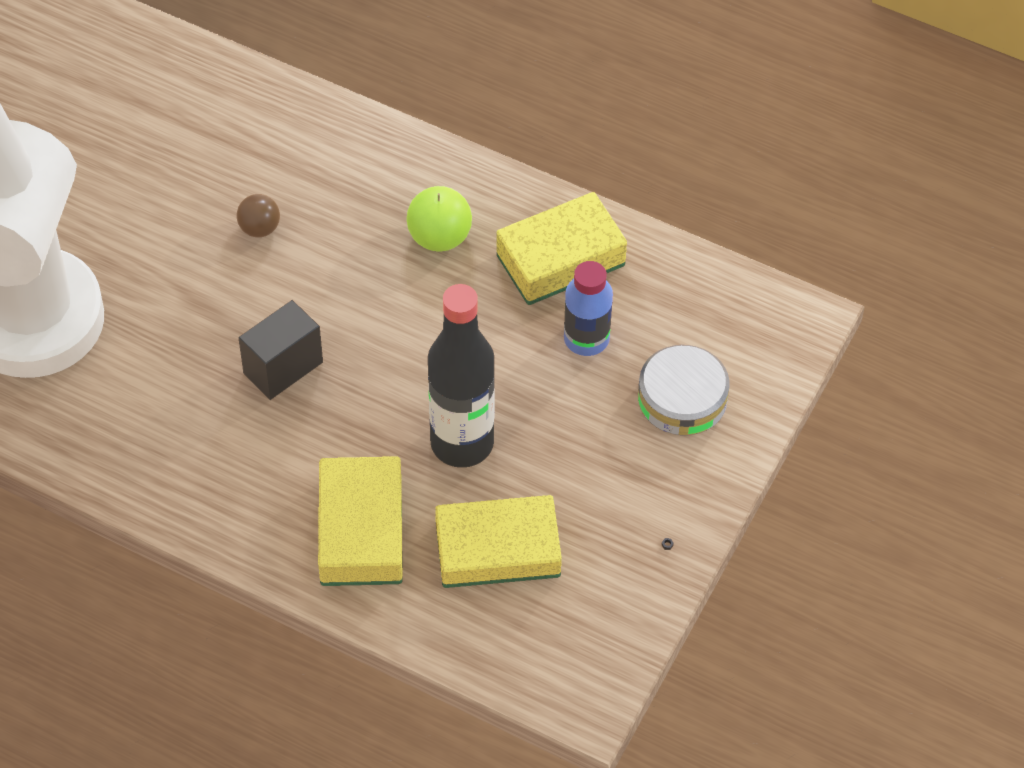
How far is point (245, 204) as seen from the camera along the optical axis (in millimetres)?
2518

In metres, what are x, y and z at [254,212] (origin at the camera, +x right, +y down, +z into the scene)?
(-0.251, -0.167, 2.512)

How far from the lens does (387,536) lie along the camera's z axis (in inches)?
91.15

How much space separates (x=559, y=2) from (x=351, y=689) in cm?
114.2

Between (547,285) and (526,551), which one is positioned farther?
(547,285)

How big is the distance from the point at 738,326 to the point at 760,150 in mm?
1143

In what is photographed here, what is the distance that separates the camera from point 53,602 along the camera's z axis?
3.191 metres

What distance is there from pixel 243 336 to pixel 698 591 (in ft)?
1.592

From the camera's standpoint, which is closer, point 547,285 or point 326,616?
point 326,616

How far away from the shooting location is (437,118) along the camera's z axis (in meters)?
3.621

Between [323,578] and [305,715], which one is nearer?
[323,578]

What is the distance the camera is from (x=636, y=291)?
2513 mm

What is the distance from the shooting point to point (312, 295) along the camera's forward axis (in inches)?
98.71

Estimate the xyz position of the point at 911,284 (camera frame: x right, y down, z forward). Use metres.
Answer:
(0.539, -0.134, 3.470)

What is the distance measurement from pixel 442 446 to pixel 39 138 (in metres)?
0.461

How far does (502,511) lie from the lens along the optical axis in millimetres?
2337

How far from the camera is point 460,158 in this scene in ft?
8.538

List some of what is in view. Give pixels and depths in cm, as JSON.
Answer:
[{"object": "bottle", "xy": [461, 384], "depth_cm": 228.4}, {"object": "can", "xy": [683, 389], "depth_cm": 240.9}]
